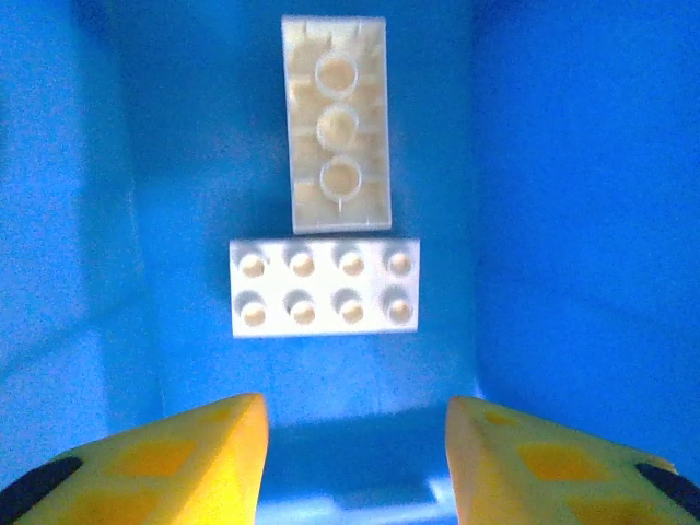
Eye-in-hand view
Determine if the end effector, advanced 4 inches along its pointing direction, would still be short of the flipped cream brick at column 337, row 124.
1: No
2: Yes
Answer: 1
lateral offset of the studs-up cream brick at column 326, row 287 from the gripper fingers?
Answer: left by 0.4 inches
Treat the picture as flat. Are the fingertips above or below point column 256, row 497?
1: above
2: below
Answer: 1
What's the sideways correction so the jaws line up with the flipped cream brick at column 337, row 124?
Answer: left by 0.3 inches
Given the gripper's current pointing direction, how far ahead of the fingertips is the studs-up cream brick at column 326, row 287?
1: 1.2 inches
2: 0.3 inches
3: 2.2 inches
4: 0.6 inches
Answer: 3
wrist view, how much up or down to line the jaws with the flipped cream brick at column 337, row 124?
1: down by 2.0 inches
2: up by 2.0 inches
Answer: 2
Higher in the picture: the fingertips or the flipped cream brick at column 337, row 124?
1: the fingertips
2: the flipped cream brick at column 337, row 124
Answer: 2
